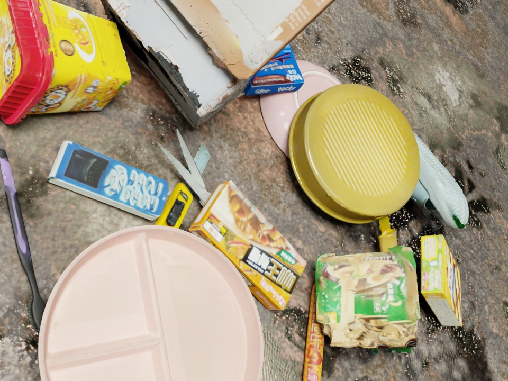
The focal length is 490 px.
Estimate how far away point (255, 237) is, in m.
0.562
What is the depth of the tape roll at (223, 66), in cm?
68.5
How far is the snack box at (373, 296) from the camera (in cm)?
60.3
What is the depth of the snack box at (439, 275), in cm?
70.8
